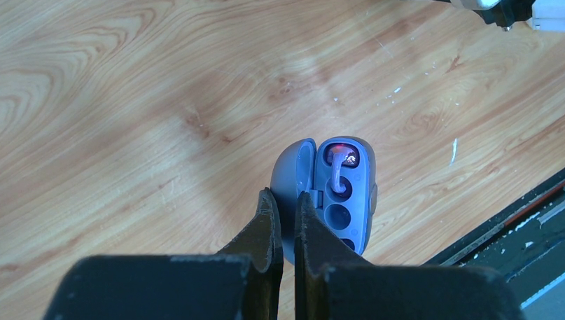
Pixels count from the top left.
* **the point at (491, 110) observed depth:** 35 cm
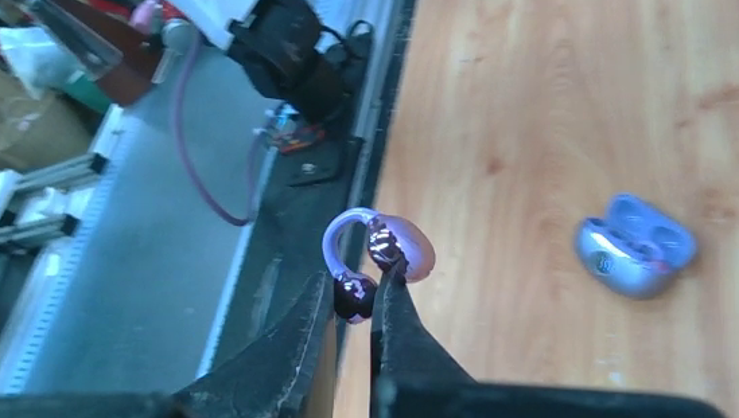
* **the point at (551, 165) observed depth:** 45 cm
